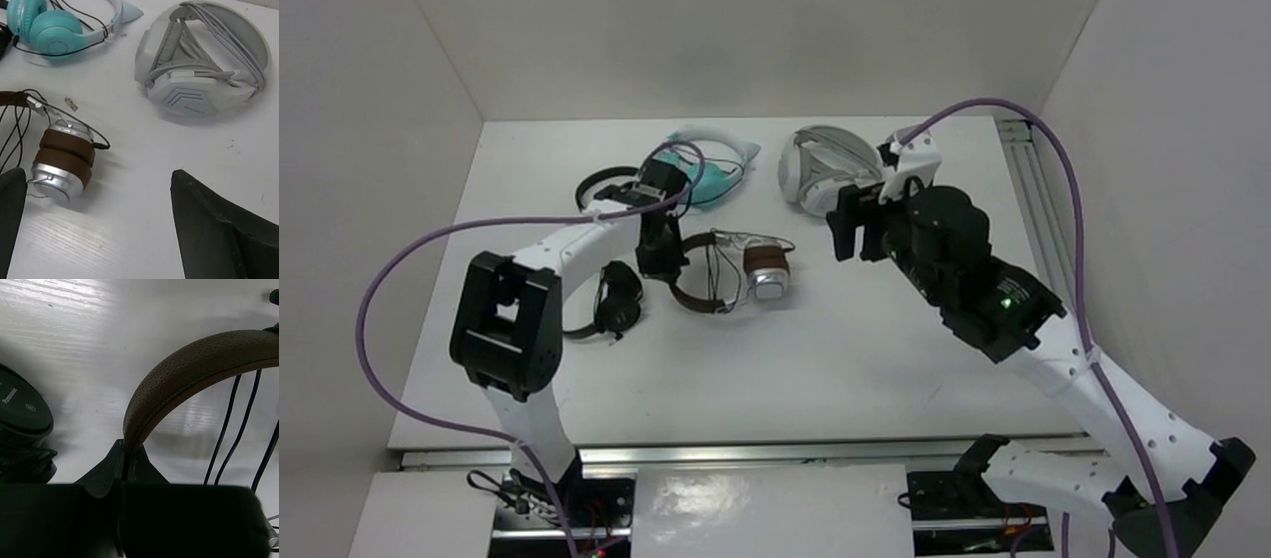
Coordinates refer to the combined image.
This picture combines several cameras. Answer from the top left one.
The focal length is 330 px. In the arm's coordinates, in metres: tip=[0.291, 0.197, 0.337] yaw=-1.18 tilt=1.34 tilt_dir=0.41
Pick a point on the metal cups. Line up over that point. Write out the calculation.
Metal cups: pixel (59, 168)
Where the gripper would land: (130, 257)
Offset right in the picture: about -0.081 m
Offset up in the picture: about 0.095 m
Picture right, in the arm's axes = (cos(yaw), sin(yaw)) = (cos(-1.18), sin(-1.18)) = (0.381, -0.925)
Picture up, in the arm's axes = (-sin(yaw), cos(yaw)) = (0.925, 0.381)
Move = offset right * picture right + offset up * picture up = -0.081 * (0.381, -0.925) + 0.095 * (0.925, 0.381) = (0.057, 0.111) m
Target = tip + move = (0.291, 0.197) + (0.057, 0.111) = (0.348, 0.308) m
Length of the move = sqrt(0.057^2 + 0.111^2) = 0.125 m
Lined up to begin with (within 0.02 m)? 0.125 >= 0.02, so no
